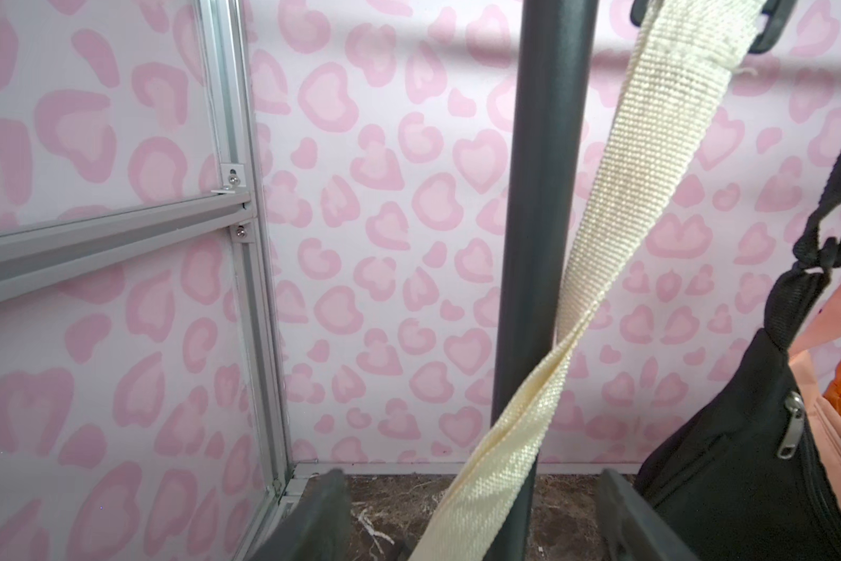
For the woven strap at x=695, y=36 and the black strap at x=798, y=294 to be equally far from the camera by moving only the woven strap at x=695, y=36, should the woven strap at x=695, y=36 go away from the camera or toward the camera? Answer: away from the camera
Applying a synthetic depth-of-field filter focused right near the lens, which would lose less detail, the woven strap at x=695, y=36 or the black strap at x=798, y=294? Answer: the woven strap
